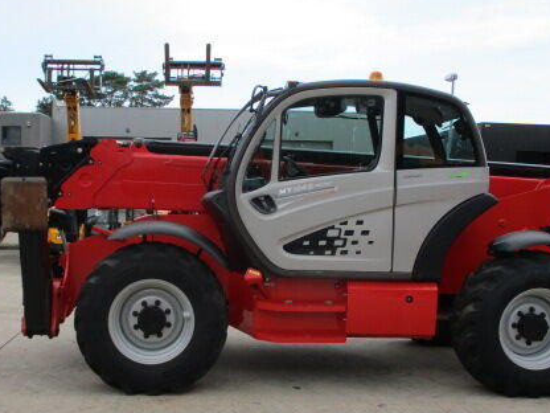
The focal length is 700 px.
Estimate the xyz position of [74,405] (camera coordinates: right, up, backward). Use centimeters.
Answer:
(-145, -144, -489)

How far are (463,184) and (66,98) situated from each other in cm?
1181

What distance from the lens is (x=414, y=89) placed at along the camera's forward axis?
5602 mm

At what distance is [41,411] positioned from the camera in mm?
4755

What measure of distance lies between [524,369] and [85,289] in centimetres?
339

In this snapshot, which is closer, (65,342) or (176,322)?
(176,322)

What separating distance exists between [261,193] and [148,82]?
216 feet

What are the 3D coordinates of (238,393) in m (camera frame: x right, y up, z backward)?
(-0.28, -1.45, -5.32)

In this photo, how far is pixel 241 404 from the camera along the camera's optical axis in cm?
506

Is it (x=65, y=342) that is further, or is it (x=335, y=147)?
(x=65, y=342)

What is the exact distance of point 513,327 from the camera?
5.48 meters

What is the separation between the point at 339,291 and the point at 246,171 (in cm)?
122

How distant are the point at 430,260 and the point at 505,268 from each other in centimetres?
55

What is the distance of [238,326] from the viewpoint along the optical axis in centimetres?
588

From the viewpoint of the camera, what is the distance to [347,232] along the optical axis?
17.9 ft

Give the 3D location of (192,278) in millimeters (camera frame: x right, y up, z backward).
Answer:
(-624, -544, -5206)

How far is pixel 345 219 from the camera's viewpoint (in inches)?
214

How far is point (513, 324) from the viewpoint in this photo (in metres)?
5.48

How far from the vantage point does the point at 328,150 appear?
5.65 m

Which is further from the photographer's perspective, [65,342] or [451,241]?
[65,342]

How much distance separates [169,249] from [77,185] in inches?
41.6
